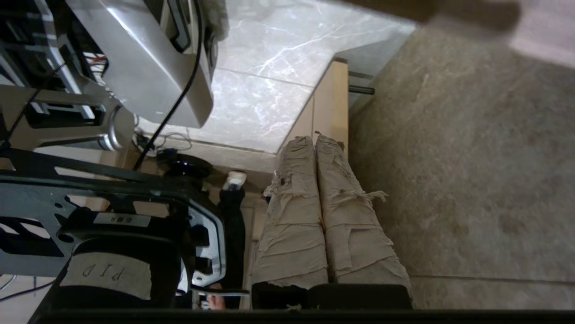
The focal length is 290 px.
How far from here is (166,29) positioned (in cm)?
43.2

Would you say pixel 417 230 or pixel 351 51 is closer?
pixel 417 230

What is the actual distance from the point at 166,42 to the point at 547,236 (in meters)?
0.561

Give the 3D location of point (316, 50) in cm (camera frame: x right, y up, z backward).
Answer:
(6.9, 28.4, -73.8)

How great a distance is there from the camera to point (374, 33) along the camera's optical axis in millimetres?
669

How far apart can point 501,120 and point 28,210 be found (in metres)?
0.541

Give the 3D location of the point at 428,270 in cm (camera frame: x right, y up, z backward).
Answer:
(24.0, -18.6, -49.8)

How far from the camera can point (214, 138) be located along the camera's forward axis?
1.232 meters

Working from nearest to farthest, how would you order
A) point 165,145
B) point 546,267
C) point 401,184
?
point 546,267
point 401,184
point 165,145

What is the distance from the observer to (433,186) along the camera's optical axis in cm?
51.3

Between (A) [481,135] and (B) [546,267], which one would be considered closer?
(B) [546,267]

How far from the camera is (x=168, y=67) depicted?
0.482 m

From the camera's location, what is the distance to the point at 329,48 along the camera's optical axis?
727 millimetres

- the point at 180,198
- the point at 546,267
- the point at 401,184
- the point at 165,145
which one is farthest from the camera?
the point at 165,145

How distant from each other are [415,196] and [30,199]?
0.558 meters

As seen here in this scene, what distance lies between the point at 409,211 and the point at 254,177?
1.075 m

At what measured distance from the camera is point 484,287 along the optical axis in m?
0.387

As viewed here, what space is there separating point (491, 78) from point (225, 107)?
2.603 feet

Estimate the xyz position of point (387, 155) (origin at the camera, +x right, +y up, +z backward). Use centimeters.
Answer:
(23.2, 1.7, -68.6)

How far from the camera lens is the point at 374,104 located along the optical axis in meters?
0.788

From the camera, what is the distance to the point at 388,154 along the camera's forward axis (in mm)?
681

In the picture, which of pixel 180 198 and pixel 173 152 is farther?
pixel 173 152

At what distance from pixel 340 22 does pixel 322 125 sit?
24.9 centimetres
